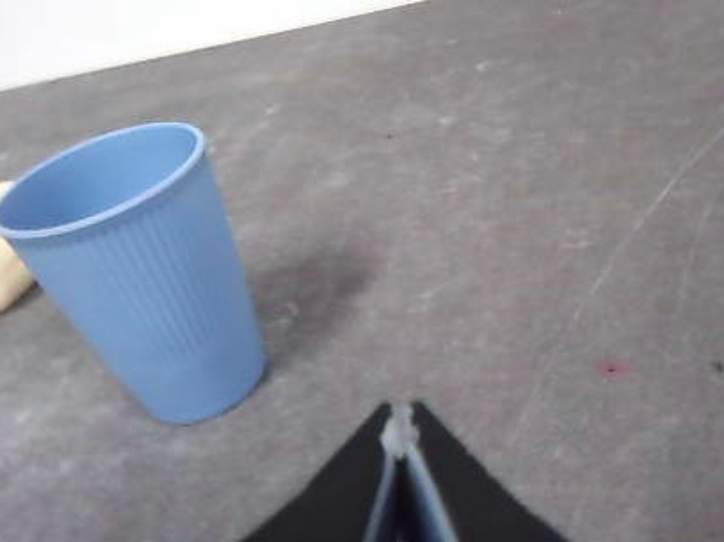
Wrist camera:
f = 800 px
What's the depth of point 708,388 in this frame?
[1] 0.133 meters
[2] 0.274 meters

2

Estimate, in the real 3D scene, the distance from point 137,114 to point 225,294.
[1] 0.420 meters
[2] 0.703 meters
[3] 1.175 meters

1

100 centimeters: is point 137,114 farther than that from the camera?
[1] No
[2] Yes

1

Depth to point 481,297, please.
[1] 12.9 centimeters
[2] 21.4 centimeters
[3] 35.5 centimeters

3

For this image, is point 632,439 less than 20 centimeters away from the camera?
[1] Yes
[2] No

2

